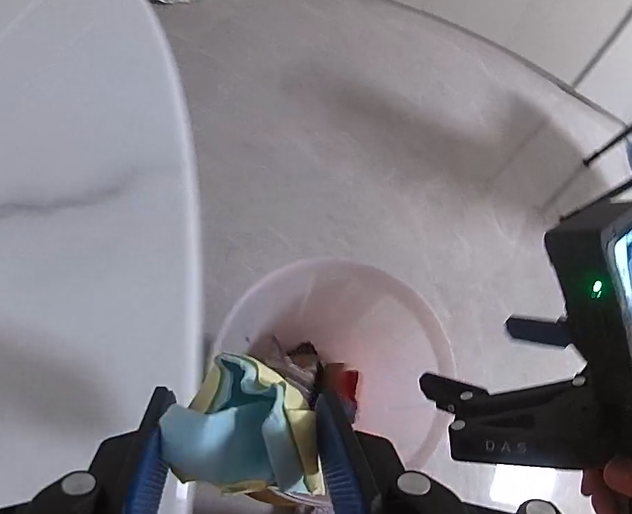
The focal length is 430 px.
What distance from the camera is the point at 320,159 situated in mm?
1159

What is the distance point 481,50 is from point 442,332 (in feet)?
5.359

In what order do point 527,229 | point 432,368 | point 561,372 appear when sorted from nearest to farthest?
1. point 432,368
2. point 561,372
3. point 527,229

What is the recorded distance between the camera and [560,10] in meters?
1.338

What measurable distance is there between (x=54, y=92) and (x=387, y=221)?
0.972 m

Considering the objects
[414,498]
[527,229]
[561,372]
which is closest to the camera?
[414,498]

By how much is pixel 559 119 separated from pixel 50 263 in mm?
1913

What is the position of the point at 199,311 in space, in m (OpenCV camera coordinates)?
(-0.051, 0.023, 0.182)

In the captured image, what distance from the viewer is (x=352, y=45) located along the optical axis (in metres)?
1.412

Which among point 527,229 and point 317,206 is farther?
point 527,229

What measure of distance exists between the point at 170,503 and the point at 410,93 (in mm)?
1433

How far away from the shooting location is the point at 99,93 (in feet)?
0.716

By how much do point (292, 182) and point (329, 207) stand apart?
0.380ft

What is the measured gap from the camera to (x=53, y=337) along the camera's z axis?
0.523 ft

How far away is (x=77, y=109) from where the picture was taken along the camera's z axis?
8.30 inches

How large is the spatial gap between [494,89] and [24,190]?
5.572ft

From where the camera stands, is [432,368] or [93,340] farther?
[432,368]

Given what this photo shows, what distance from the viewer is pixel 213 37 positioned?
1299 mm

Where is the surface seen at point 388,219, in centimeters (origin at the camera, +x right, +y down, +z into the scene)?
(19.2, -9.9, 112.6)

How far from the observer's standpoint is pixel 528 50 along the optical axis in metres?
1.579

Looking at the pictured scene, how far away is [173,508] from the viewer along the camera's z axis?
0.145 metres

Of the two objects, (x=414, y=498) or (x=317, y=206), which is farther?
(x=317, y=206)

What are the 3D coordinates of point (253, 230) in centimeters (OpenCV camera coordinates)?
(-14.9, -6.3, 102.8)
